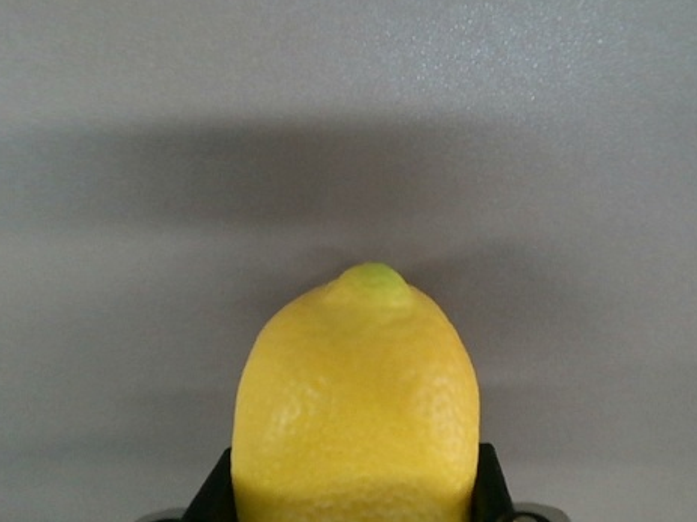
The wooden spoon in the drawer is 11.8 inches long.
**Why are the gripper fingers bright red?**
The gripper fingers aren't red; they are black.

**Camera distance of the lemon near 357,438?**
about 12.8 cm

**Can you tell how far point 247,452 is from the camera?**
about 13.7 cm

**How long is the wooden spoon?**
The wooden spoon is 11.8 inches long.

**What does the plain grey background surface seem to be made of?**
It looks like smooth painted metal or plastic, though it's hard to be certain which.

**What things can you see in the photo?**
A lemon, black gripper fingers, a grey surface

**How far away does point 509,265 sit from the point where this was shot?**
about 17.0 cm

